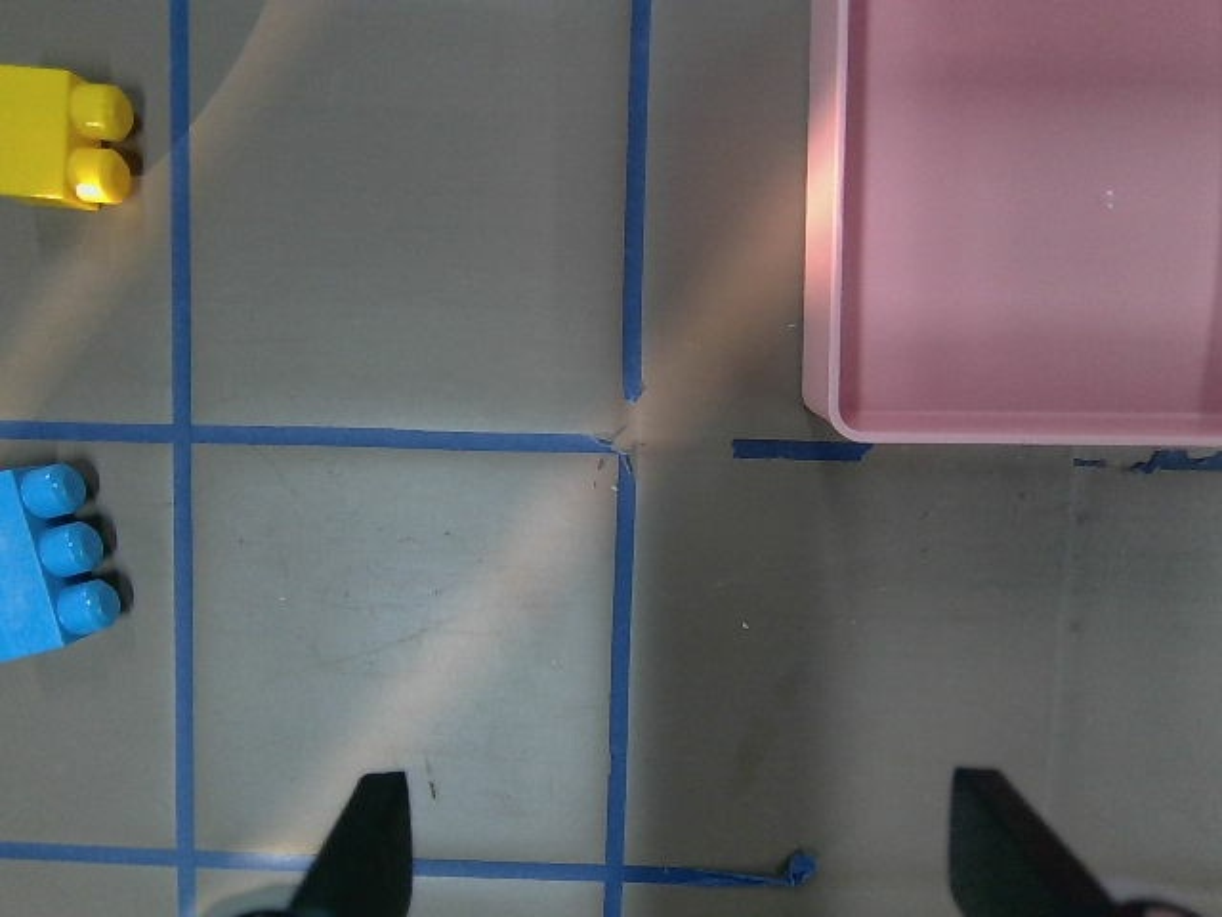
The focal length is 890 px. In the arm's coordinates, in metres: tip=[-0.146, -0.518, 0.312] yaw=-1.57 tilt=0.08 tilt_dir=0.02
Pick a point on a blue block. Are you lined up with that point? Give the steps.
Blue block: pixel (52, 606)
Where the gripper would land: (645, 547)
Offset right in the picture ≈ -0.306 m
Offset up in the picture ≈ -0.019 m
Picture right, in the arm's axes = (cos(yaw), sin(yaw)) = (cos(-1.57), sin(-1.57)) = (0.001, -1.000)
Picture up, in the arm's axes = (-sin(yaw), cos(yaw)) = (1.000, 0.001)
Move = offset right · picture right + offset up · picture up = -0.306 · (0.001, -1.000) + (-0.019) · (1.000, 0.001) = (-0.019, 0.306) m
Goal = tip + move = (-0.146, -0.518) + (-0.019, 0.306) = (-0.165, -0.212) m
Length of the move = √((-0.019)² + 0.306²) = 0.307 m
Lined up (within 0.02 m)? 0.307 ≥ 0.02, so no
